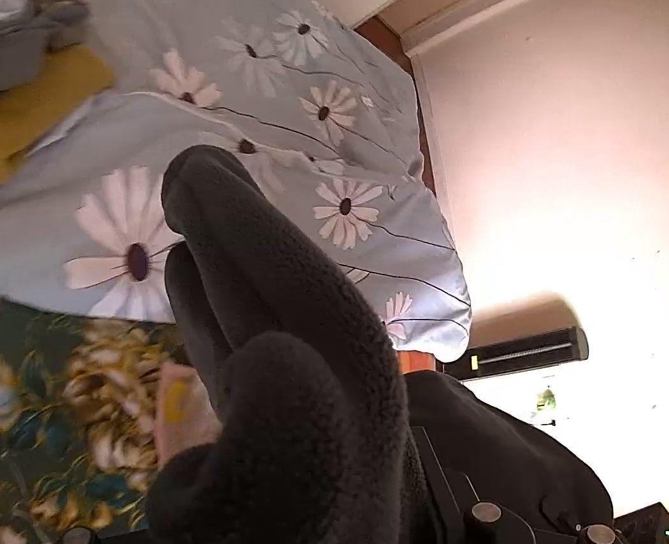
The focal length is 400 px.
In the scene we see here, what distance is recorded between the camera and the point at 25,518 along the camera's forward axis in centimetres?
26.9

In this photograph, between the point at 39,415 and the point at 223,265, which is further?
the point at 39,415

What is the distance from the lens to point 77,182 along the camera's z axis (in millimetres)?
410

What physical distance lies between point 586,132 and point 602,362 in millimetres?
1148

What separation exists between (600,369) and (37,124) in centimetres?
193.8

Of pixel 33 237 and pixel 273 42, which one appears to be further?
pixel 273 42

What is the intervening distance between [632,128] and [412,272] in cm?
165.4

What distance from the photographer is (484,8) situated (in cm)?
226.6

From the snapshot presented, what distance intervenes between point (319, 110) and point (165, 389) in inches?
27.46

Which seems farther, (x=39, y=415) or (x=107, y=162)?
(x=107, y=162)

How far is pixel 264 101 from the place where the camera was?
750 millimetres

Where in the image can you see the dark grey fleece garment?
(302, 395)

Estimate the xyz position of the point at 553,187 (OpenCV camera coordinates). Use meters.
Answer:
(1.095, -0.456, 1.744)

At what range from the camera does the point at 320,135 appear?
0.83 meters

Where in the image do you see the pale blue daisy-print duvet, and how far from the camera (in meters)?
(199, 42), 0.664 meters

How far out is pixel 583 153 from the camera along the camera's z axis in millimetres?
1645

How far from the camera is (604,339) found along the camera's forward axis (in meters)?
1.41

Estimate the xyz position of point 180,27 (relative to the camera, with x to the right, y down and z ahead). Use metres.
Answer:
(-0.300, -0.499, 0.636)

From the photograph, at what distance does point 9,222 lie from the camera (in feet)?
1.12
